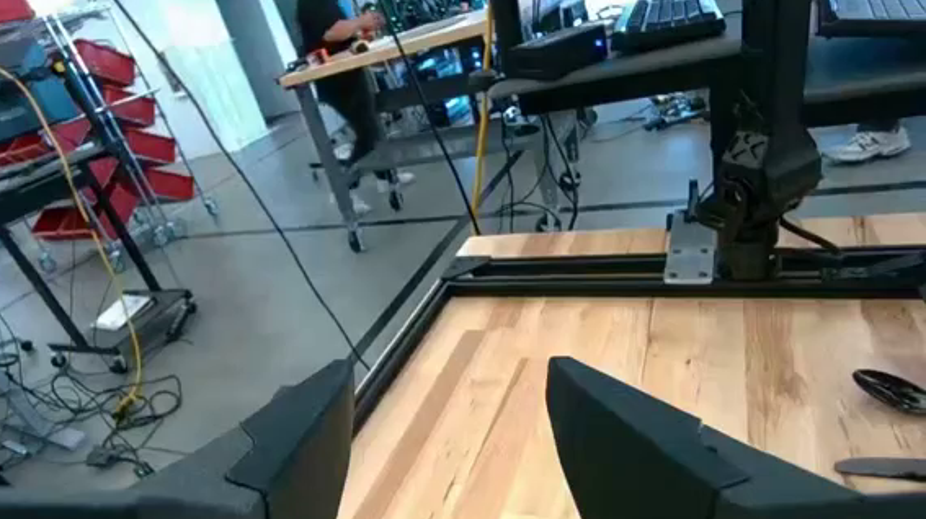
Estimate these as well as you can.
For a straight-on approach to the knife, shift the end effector 337 millimeters to the right and 194 millimeters down.
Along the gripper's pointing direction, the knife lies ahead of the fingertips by 219 millimeters.
